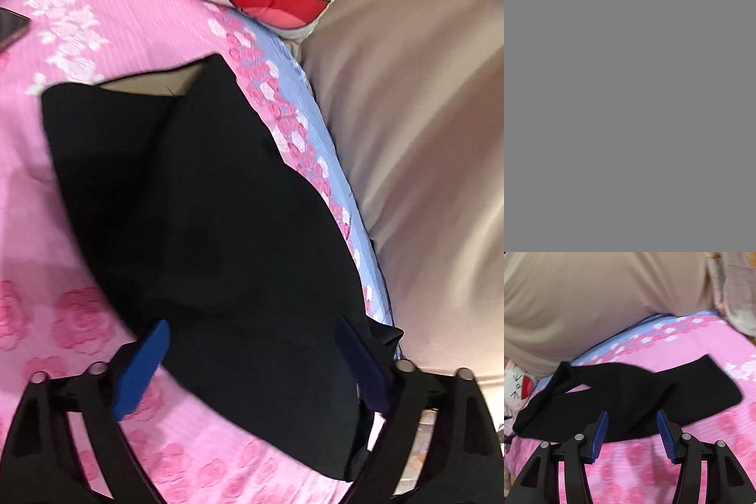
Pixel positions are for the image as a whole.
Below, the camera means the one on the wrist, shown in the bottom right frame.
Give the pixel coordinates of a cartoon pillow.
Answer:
(513,386)

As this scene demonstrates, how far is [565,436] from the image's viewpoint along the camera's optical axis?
0.24 m

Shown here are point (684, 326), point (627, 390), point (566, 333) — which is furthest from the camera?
point (566, 333)

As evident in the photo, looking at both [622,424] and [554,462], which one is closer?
[554,462]

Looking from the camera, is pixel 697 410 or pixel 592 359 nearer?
pixel 697 410

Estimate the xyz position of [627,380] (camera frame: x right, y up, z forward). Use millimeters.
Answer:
(-4, -6, 267)

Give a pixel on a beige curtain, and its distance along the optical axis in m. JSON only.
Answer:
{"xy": [572, 300], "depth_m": 0.337}

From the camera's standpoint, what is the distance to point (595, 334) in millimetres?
477

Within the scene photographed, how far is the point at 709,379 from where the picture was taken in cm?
17.5

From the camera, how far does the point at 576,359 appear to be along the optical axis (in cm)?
62.0

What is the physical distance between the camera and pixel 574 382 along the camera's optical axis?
0.39 metres

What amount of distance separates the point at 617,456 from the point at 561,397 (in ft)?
1.05

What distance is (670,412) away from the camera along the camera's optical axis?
0.18m

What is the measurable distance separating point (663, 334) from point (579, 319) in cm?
31.2

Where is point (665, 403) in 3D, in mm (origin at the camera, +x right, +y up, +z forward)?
(59, -41, 193)

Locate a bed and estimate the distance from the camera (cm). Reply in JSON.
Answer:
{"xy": [728, 349], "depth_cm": 20.6}

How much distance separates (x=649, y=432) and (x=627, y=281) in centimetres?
43.0

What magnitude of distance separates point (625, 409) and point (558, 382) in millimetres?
348

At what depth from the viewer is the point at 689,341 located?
0.29m

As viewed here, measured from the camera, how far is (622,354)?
402 millimetres
